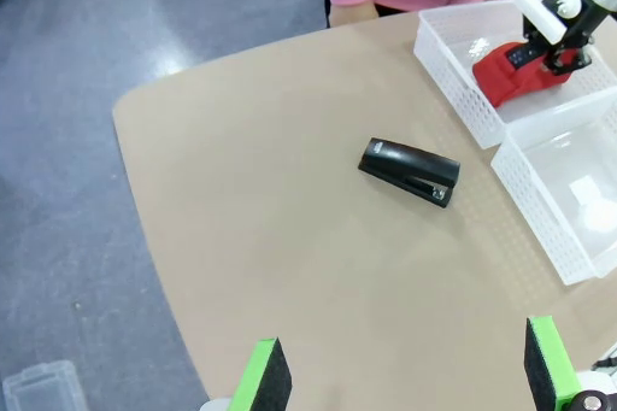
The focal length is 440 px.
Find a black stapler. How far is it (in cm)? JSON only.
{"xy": [424, 174], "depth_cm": 49.6}
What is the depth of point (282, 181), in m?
0.510
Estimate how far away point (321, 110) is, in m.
0.562
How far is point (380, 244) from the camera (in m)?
0.500
